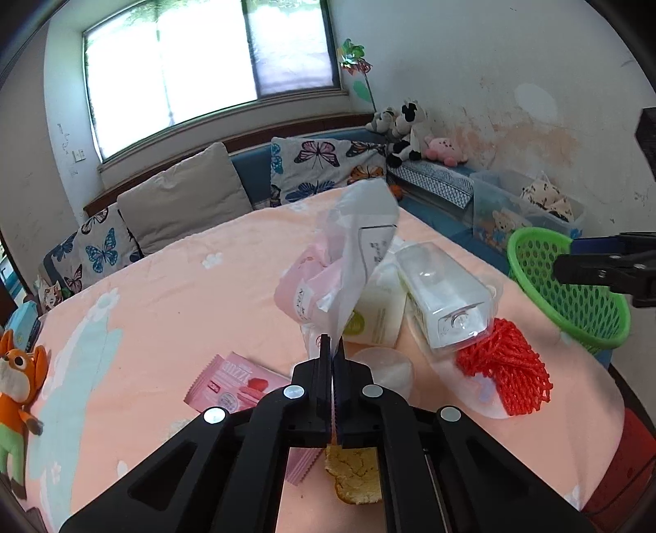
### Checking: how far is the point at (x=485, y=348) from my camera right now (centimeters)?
Depth: 16.6 centimeters.

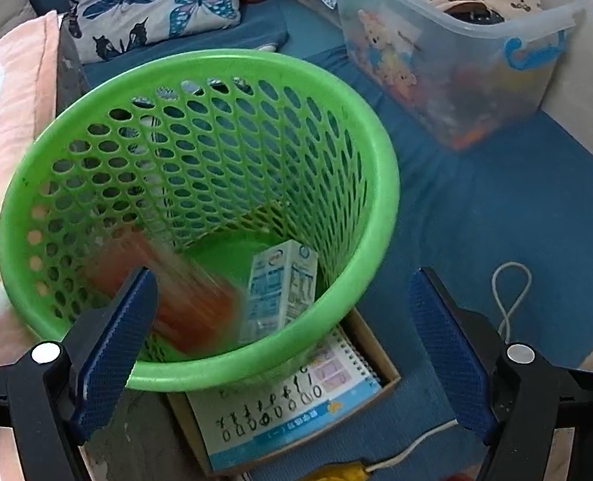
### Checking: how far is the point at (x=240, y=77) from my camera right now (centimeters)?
Depth: 30.0 centimeters.

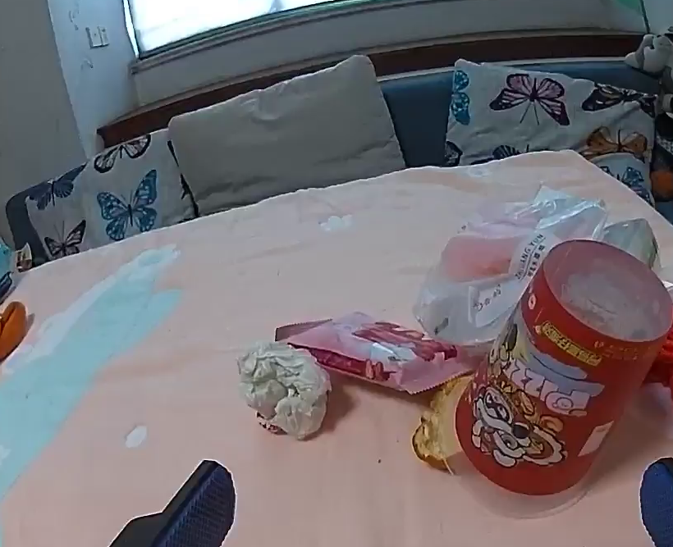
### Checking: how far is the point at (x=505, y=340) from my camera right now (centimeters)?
Depth: 19.4 centimeters.

